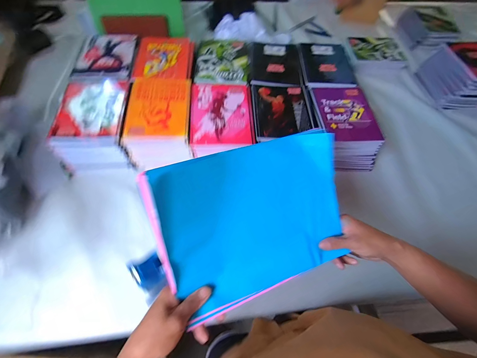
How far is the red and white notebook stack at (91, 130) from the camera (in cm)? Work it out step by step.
Edge pixels: (92, 79), (92, 169)
True size ≈ 23.2 cm
Apparent size = 169 - 79 = 90 px
Focal length ≈ 230 px
Distance = focal length · true size / apparent size = 230 · 23.2 / 90 = 59.3 cm
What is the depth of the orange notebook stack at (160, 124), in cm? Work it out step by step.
Edge pixels: (152, 77), (152, 168)
True size ≈ 24.2 cm
Apparent size = 168 - 77 = 91 px
Distance = focal length · true size / apparent size = 230 · 24.2 / 91 = 61.2 cm
